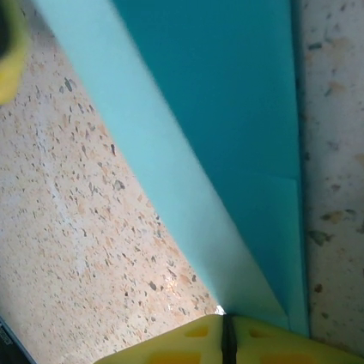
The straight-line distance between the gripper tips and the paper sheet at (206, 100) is 0.06 meters.
